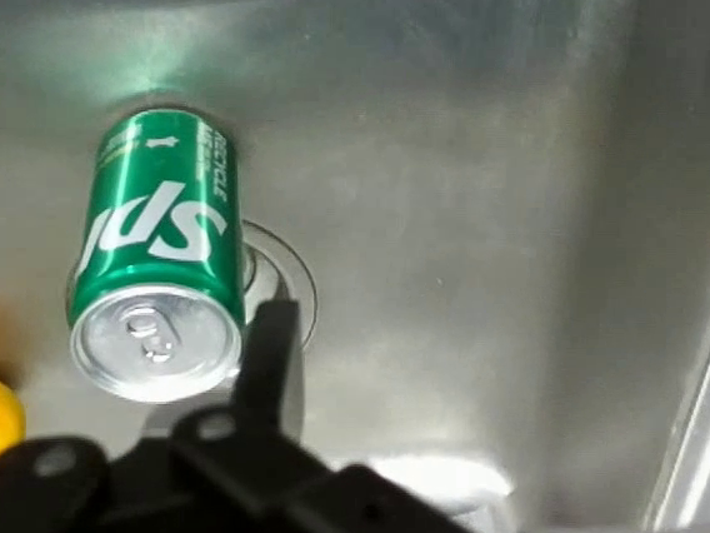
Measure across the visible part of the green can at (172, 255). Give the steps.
Actual size ~ 5.3 cm
Endpoints: (80, 255), (241, 255)
Size in the image = 241 - 80 = 161 px
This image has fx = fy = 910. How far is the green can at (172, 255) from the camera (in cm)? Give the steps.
Distance = focal length * actual size / size in the image = 910 * 5.3 / 161 = 30.0 cm
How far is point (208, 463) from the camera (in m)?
0.105
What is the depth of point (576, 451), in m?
0.424
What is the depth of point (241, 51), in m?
0.349
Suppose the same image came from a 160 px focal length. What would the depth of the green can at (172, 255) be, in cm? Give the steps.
Distance = focal length * actual size / size in the image = 160 * 5.3 / 161 = 5.3 cm
